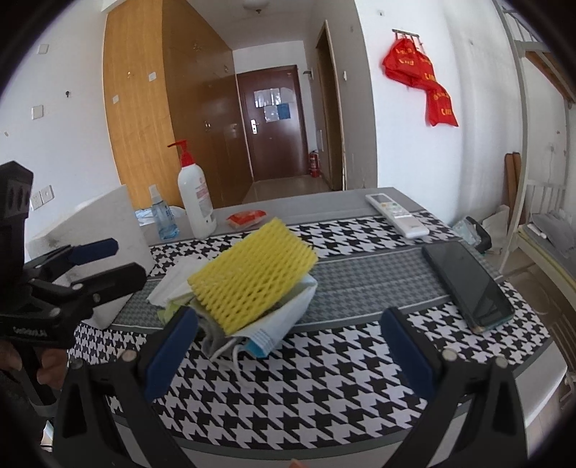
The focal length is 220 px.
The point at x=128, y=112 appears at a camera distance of 104 centimetres.
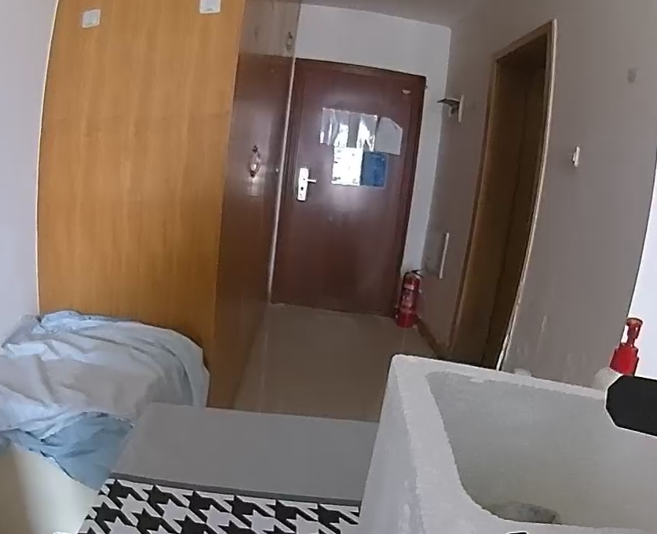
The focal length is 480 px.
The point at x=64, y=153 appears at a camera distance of 128 centimetres.
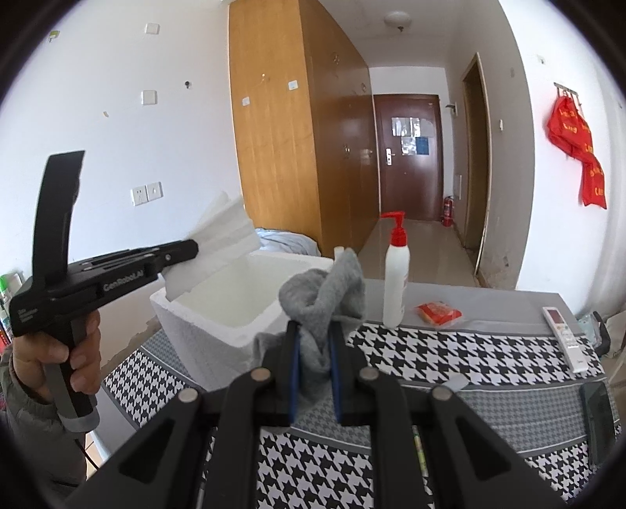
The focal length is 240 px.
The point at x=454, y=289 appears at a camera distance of 48 centimetres.
